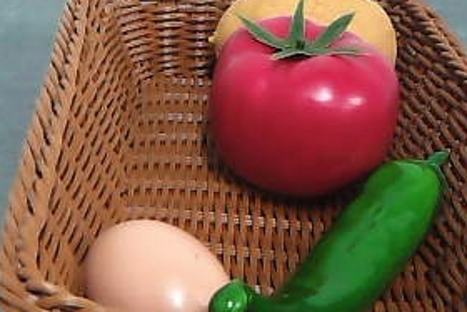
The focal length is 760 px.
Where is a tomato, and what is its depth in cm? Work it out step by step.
Position in the image: (306, 110)
Opposite edges: (214, 74), (394, 130)
Span in the image = √((394 − 214)² + (130 − 74)²) = 189 px
Physical span ≈ 7.9 cm
Depth = focal length × physical span ÷ span in the image = 760 × 7.9 ÷ 189 = 31.8 cm
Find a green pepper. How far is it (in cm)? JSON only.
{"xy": [356, 249], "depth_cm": 27.6}
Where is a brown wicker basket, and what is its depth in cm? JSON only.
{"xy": [94, 97], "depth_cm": 33.9}
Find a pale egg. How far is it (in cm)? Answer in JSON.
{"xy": [155, 272], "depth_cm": 24.1}
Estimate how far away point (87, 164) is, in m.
0.305
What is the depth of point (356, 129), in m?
0.302
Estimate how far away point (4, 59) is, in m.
0.466
